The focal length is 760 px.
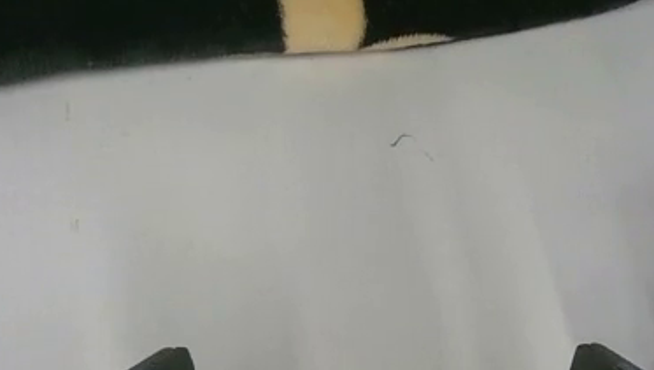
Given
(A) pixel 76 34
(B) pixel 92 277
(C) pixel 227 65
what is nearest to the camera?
(B) pixel 92 277

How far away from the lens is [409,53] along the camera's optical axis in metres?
0.32

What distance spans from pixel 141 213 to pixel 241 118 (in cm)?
5.3

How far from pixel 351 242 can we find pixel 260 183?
0.130 ft

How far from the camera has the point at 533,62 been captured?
332 millimetres

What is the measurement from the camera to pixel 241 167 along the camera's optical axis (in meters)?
0.28

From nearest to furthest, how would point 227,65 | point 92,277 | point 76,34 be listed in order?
1. point 92,277
2. point 76,34
3. point 227,65

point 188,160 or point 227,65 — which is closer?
point 188,160

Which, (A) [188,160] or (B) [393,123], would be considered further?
(B) [393,123]

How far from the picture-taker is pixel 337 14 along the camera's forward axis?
0.30 metres

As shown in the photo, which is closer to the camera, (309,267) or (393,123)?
(309,267)

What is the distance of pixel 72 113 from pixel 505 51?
0.585 ft

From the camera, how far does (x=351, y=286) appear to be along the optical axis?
26.9 centimetres

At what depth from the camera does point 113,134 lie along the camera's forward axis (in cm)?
27.8

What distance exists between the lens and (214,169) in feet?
0.92

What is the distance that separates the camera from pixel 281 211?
277 millimetres

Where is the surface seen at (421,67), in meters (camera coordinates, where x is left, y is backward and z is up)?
(-0.040, -0.319, 0.048)

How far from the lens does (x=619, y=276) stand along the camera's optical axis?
293 mm

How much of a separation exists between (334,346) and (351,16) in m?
0.13

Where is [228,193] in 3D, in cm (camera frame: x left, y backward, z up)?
(3.4, -27.6, -0.4)

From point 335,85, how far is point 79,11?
0.10 meters

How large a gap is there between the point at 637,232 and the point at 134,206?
0.650 feet

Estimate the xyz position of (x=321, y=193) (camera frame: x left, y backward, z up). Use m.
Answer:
(0.001, -0.284, -0.004)
